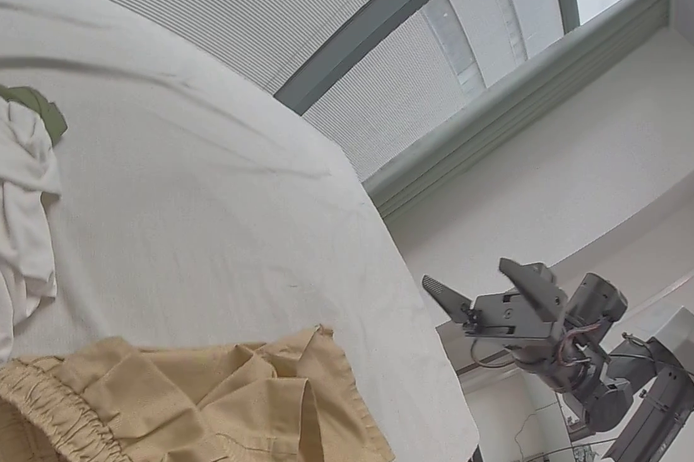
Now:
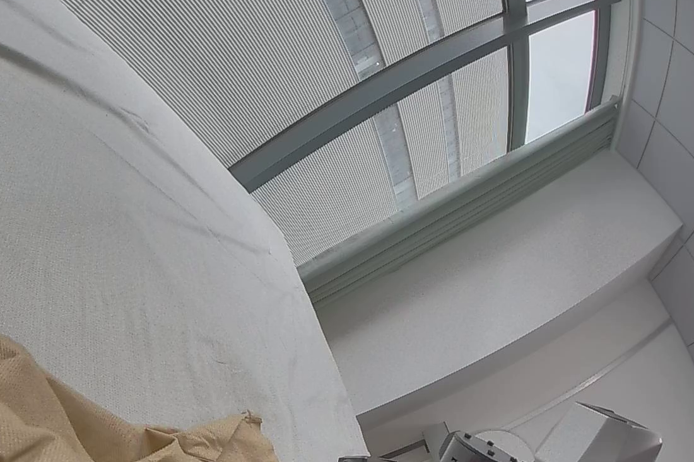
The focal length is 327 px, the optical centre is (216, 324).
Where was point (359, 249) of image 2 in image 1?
[425, 154]
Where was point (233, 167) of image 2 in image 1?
[281, 91]
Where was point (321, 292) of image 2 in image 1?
[397, 200]
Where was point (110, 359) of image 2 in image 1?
[204, 296]
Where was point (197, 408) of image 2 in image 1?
[277, 326]
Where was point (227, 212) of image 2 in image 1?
[281, 143]
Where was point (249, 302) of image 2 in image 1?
[314, 228]
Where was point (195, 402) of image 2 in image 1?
[274, 321]
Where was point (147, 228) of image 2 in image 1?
[212, 182]
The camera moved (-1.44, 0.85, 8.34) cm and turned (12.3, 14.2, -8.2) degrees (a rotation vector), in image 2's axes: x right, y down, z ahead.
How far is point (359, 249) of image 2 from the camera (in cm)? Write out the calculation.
In image 1: (425, 154)
Lens distortion: too large to triangulate
Depth by eye: about 174.8 cm
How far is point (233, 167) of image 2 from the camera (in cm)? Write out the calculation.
In image 1: (281, 91)
Lens distortion: too large to triangulate
Depth by eye: about 143.3 cm
